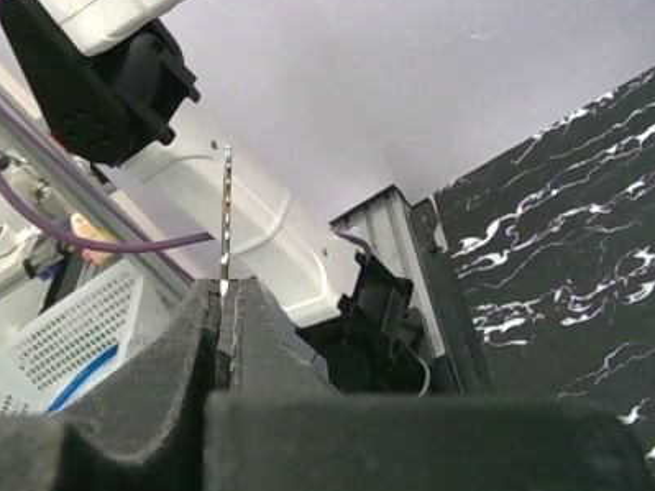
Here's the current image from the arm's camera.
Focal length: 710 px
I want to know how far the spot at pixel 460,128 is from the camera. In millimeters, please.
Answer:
The spot at pixel 460,128 sits about 854 millimeters away.
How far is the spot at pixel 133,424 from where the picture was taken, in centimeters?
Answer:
About 7.2 centimeters.
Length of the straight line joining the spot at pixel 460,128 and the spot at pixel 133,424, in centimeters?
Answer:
I get 81.7 centimeters.
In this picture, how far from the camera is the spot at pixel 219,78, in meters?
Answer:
Roughly 0.796 meters.
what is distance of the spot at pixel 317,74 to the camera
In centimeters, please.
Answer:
The spot at pixel 317,74 sits about 80.4 centimeters away.
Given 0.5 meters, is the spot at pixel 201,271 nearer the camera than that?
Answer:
nope
